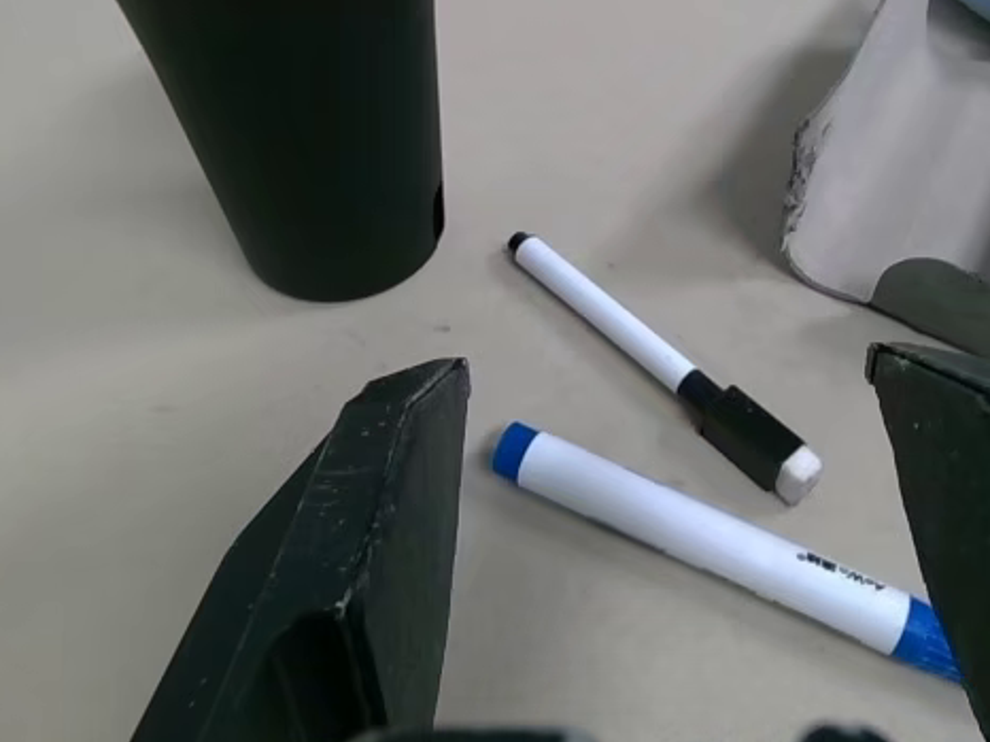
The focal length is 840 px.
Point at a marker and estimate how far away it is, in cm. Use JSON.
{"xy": [693, 532], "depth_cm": 17.0}
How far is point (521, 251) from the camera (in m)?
0.222
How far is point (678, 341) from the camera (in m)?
0.213
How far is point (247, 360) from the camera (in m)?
0.202
